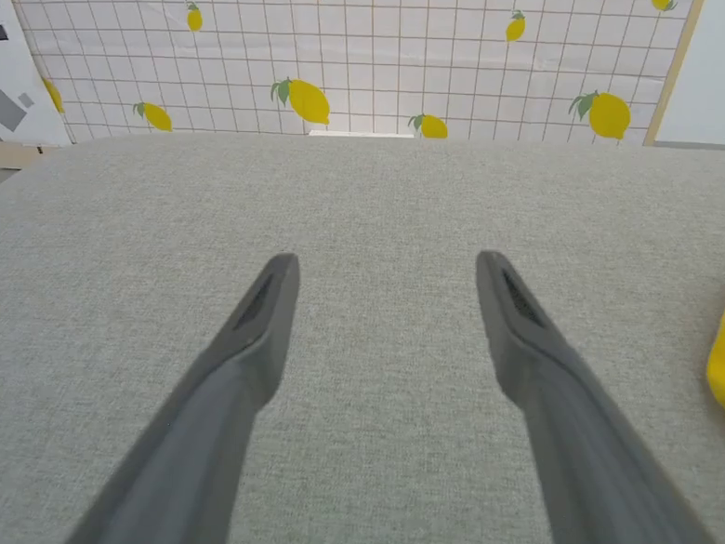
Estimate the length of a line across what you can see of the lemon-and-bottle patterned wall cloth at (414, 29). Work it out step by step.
Real span ≈ 124.1 cm
Opposite edges: (24, 29), (682, 29)
Span in the image = 682 - 24 = 658 px
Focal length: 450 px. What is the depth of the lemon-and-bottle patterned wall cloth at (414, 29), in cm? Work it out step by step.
Depth = focal length · real span / span in the image = 450 · 124.1 / 658 = 84.9 cm
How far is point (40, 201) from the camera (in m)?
0.335
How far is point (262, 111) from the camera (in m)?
0.941
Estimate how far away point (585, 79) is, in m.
0.835
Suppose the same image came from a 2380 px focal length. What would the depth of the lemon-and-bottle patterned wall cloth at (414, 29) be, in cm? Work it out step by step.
Depth = focal length · real span / span in the image = 2380 · 124.1 / 658 = 448.9 cm
